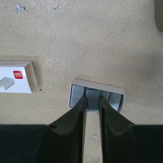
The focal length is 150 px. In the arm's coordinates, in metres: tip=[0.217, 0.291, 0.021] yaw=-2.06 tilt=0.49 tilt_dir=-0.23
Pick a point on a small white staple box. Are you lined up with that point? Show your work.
Small white staple box: at (3, 77)
Spot straight below the gripper: (92, 98)
Offset right in the picture ≈ -0.089 m
Offset up in the picture ≈ 0.022 m
Picture right, in the arm's axes = (cos(yaw), sin(yaw)) = (cos(-2.06), sin(-2.06)) = (-0.470, -0.883)
Picture up, in the arm's axes = (-sin(yaw), cos(yaw)) = (0.883, -0.470)
Move = offset right × picture right + offset up × picture up = -0.089 × (-0.470, -0.883) + 0.022 × (0.883, -0.470) = (0.061, 0.068) m
Goal = tip + move = (0.217, 0.291) + (0.061, 0.068) = (0.278, 0.359) m
Length of the move = √(0.061² + 0.068²) = 0.091 m
Lined up (within 0.02 m)? 0.091 ≥ 0.02, so no
